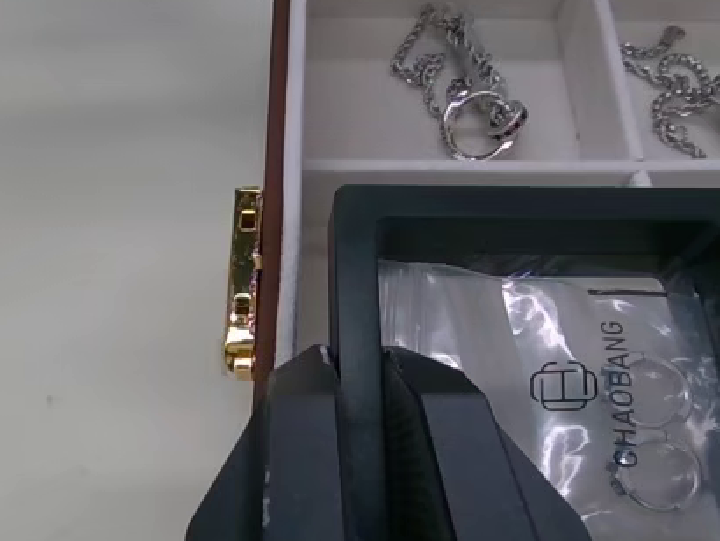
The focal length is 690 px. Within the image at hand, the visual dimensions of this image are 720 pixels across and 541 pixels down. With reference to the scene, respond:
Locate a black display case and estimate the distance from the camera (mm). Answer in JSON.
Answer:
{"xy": [569, 399], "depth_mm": 107}

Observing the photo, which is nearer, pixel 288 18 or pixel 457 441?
pixel 457 441

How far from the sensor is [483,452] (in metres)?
0.07

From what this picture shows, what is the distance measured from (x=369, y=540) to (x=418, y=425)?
0.75 inches

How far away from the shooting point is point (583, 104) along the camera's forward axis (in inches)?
7.62

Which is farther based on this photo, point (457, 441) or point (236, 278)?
point (236, 278)

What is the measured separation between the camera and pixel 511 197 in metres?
0.11

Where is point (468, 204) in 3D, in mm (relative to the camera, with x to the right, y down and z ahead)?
(17, -10, 113)

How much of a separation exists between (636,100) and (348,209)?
0.13 metres

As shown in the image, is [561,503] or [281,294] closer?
[561,503]

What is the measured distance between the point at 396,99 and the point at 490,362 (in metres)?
0.11

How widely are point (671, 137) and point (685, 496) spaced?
123 millimetres

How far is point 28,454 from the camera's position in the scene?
155 mm

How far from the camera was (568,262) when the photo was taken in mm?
121

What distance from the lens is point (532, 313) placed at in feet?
0.37

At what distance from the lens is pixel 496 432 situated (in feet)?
0.24

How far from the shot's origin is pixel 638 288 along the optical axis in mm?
118

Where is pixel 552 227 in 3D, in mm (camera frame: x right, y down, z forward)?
(31, -7, 114)
